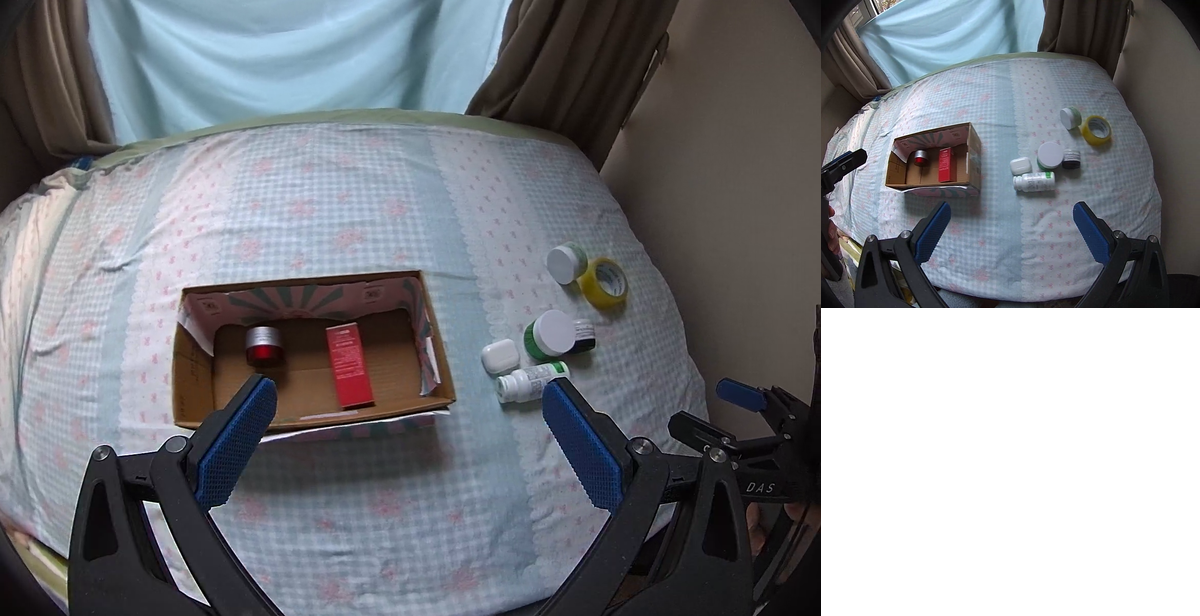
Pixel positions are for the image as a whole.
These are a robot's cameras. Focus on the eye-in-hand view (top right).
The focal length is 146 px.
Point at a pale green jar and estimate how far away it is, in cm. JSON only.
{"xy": [1070, 118], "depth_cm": 36.5}
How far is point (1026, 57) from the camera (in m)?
0.554
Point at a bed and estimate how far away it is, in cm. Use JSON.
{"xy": [1001, 237], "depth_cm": 32.9}
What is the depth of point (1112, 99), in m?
0.435
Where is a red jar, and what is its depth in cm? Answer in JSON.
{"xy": [920, 158], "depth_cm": 39.7}
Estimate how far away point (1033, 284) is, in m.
0.267
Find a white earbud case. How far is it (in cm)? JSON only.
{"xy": [1020, 165], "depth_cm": 37.9}
